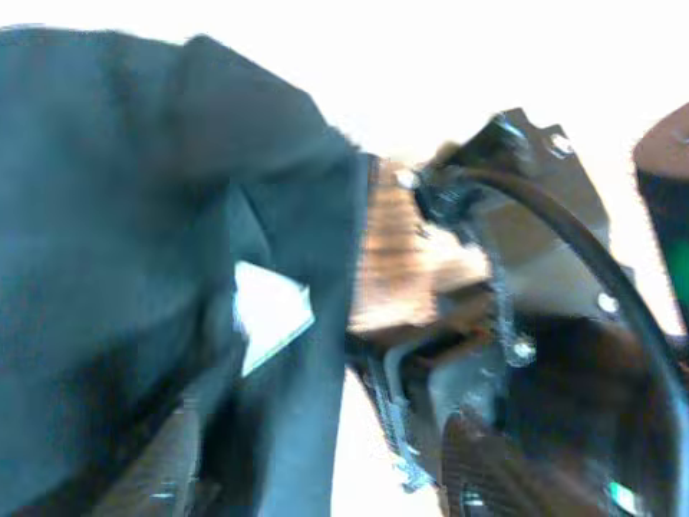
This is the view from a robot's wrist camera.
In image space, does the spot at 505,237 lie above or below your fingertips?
Above.
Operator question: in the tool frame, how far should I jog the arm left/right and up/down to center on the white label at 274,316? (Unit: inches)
Left 0.9 inches, down 2.2 inches.
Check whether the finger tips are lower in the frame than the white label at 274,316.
Yes.
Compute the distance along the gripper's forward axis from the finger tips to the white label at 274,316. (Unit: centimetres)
12.8 centimetres.
